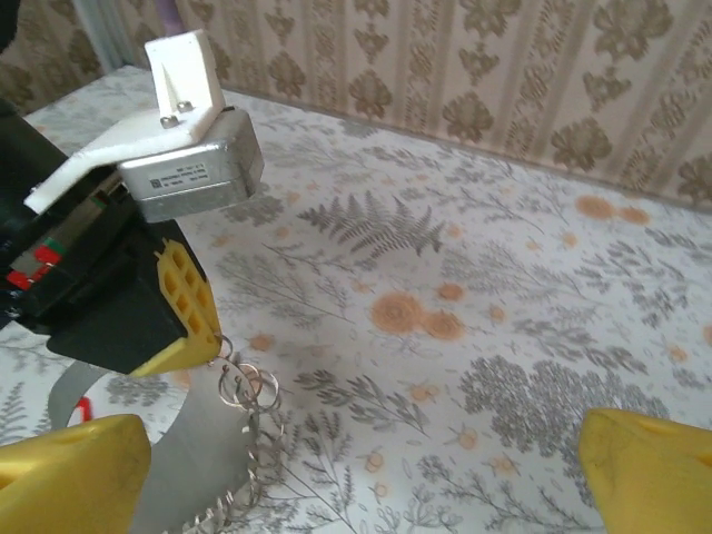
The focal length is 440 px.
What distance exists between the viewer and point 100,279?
16.9cm

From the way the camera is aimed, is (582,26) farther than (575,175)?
No

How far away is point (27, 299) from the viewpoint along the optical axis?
14.3cm

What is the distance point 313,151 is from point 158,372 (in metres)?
0.408

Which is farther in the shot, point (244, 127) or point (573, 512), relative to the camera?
point (573, 512)

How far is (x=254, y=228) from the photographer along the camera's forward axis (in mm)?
463

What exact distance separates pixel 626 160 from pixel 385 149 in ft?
0.944

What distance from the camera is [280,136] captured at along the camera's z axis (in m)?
0.583

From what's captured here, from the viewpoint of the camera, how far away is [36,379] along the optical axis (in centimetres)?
34.6

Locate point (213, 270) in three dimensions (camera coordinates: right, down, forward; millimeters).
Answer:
(-142, 4, 423)

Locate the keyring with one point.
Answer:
(247, 384)

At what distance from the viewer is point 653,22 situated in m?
0.414

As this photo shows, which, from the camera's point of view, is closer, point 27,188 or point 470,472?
point 27,188

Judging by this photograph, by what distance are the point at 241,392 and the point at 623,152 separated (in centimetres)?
50.1

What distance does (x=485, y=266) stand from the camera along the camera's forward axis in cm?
42.4

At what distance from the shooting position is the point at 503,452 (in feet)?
1.004

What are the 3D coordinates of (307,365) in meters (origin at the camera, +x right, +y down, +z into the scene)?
(-0.042, 0.080, 0.353)

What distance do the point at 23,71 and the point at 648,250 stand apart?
0.899m
